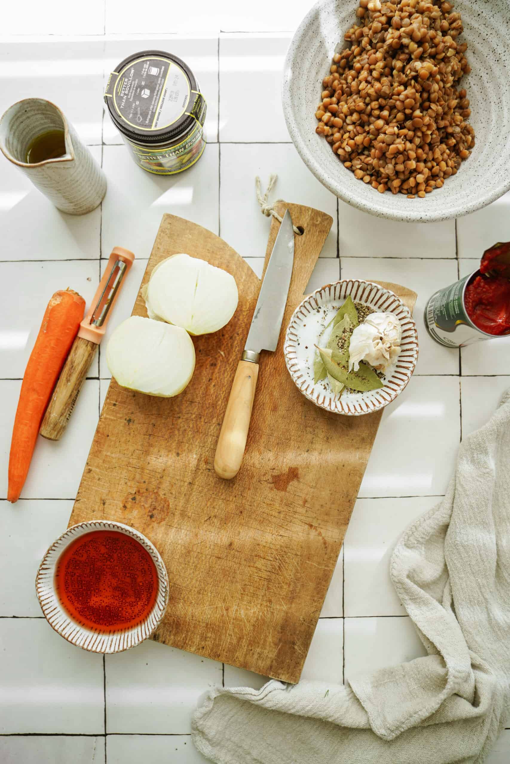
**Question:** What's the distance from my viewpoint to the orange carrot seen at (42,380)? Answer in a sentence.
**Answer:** Looking through the camera, the orange carrot seen at (42,380) is about 0.472 meters away.

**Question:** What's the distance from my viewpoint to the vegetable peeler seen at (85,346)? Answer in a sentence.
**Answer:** Looking through the camera, the vegetable peeler seen at (85,346) is about 0.473 meters away.

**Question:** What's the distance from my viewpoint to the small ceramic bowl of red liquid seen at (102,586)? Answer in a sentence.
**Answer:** Looking through the camera, the small ceramic bowl of red liquid seen at (102,586) is about 0.445 meters away.

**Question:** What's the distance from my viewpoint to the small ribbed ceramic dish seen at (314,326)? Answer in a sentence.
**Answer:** Looking through the camera, the small ribbed ceramic dish seen at (314,326) is about 0.462 meters away.

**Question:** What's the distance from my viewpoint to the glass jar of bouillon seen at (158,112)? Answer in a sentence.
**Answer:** Looking through the camera, the glass jar of bouillon seen at (158,112) is about 0.424 meters away.

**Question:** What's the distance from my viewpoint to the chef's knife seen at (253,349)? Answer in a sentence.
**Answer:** Looking through the camera, the chef's knife seen at (253,349) is about 0.452 meters away.

